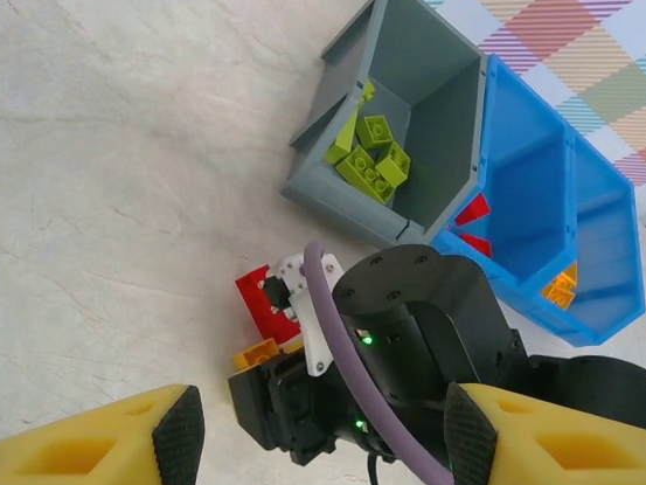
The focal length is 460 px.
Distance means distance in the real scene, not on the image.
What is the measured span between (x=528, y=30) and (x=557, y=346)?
448mm

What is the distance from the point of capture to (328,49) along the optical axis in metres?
0.519

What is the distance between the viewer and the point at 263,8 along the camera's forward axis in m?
0.511

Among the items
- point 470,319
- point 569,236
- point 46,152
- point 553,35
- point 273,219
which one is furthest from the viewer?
point 553,35

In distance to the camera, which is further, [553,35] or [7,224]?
[553,35]

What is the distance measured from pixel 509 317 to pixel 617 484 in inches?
22.57

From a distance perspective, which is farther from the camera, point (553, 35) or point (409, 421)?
point (553, 35)

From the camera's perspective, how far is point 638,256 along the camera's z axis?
1.931 ft

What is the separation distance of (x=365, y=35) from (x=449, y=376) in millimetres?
345

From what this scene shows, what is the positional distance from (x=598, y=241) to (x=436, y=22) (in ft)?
1.266

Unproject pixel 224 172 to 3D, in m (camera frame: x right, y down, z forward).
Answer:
(-0.091, -0.065, 0.424)

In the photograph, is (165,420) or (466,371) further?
(466,371)

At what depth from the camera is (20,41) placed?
1.171 feet

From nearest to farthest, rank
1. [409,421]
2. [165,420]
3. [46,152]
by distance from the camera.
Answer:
1. [165,420]
2. [409,421]
3. [46,152]

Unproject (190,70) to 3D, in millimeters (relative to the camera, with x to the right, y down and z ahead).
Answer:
(-127, -165, 436)

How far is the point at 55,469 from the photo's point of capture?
0.068 meters

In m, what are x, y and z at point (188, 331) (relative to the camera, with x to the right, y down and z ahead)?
(-0.107, 0.071, 0.365)

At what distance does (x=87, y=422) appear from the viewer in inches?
2.86

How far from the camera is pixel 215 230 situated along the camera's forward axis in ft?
1.320

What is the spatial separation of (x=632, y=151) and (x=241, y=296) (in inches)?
29.58

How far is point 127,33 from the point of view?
0.411 meters

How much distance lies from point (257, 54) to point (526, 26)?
1.343ft

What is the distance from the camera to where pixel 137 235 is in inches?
14.35
